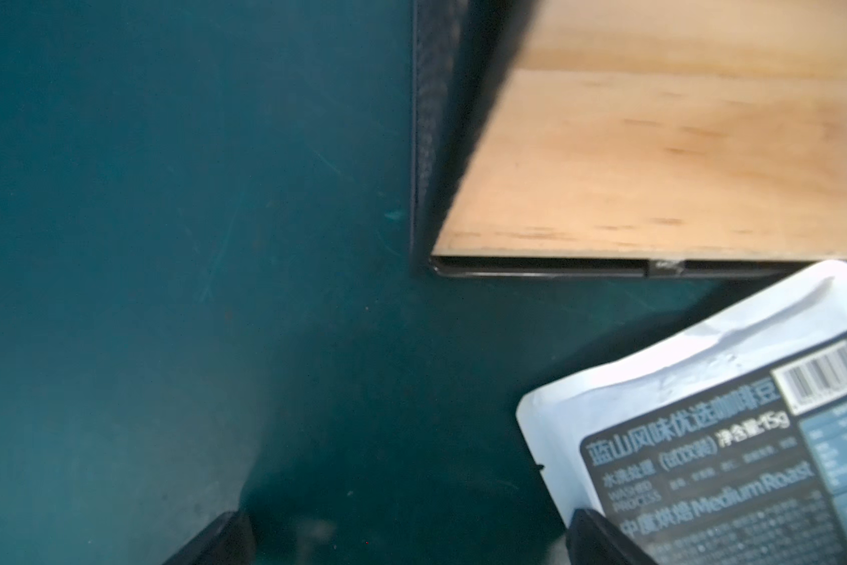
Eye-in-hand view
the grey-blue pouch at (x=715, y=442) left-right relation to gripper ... right
